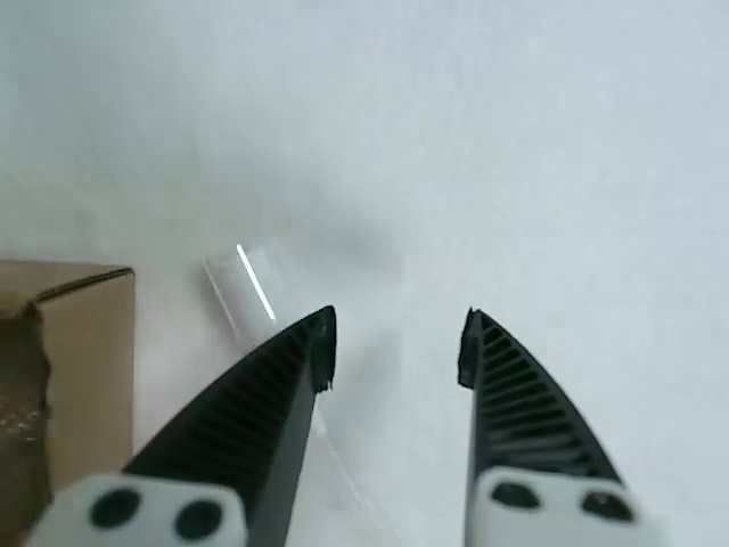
Prompt: i need the depth for the spot at pixel (575, 476)
Round it.
Response: 8 cm.

Prompt: What depth would a depth sensor at the camera report for the spot at pixel (406, 119)? Round it.
Response: About 19 cm.

Prompt: I need the actual distance from the spot at pixel (663, 367) to the spot at pixel (714, 153), not the on-screen one. Round it.
Response: ~9 cm

Prompt: What distance is the spot at pixel (330, 57) from the camera at? Round it.
Response: Its depth is about 19 cm.

Prompt: Checking: how far is the spot at pixel (663, 367) from my camera right now? Round it.
Response: 20 cm from the camera.

Prompt: How far is the spot at pixel (580, 129) from me, looking through this camera? Round it.
Response: I'd estimate 19 cm.

